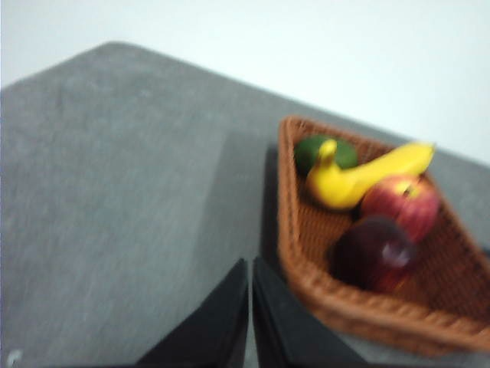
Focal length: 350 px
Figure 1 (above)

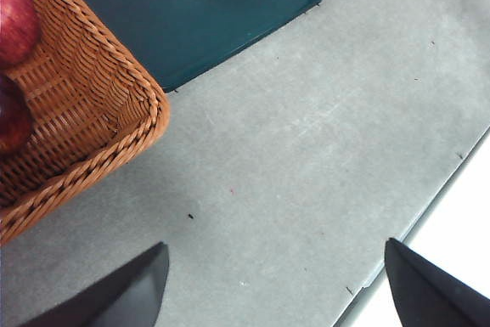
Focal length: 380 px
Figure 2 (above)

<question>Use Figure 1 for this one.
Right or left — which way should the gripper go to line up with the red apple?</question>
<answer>right</answer>
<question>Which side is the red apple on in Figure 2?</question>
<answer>left</answer>
